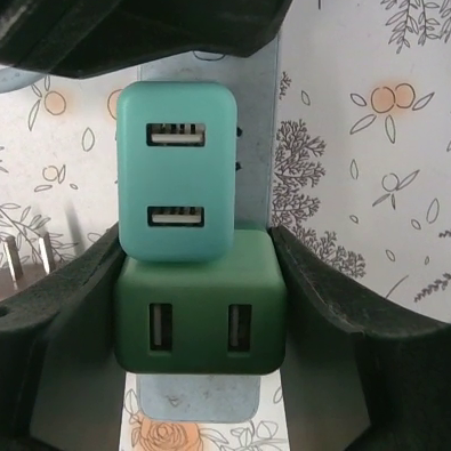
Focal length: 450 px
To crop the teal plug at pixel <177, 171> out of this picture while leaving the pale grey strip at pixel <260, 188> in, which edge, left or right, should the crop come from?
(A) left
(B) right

A

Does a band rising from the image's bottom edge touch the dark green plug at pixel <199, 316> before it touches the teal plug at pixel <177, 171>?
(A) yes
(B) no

A

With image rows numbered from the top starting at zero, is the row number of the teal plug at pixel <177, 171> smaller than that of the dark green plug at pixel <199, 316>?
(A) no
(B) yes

B

